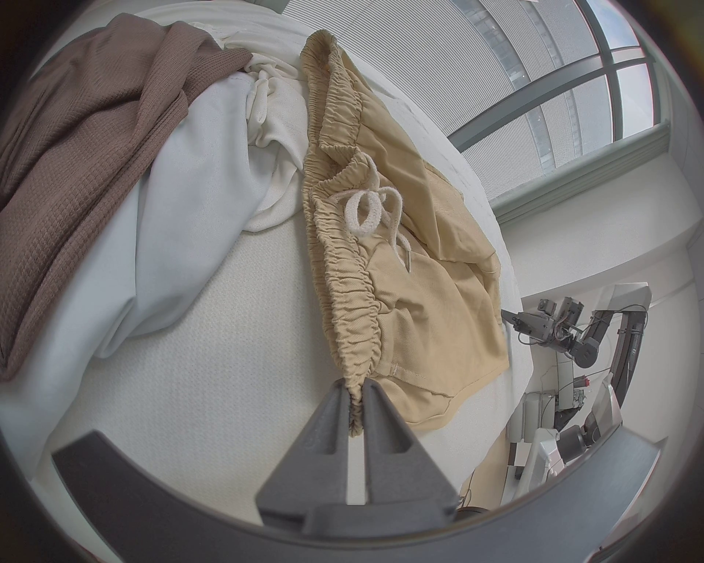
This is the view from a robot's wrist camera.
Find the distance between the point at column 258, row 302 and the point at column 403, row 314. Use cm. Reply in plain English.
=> Measured in 3D, the distance from the point at column 258, row 302 to the point at column 403, row 314 is 8.5 cm.
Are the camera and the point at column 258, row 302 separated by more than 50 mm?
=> Yes
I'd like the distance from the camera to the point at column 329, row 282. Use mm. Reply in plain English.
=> The point at column 329, row 282 has a depth from the camera of 97 mm.
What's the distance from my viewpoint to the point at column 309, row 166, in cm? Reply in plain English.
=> The distance between the lens and the point at column 309, row 166 is 11.6 cm.
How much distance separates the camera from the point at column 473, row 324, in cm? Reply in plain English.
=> The point at column 473, row 324 is at a depth of 24.7 cm.
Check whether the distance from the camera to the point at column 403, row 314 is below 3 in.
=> No
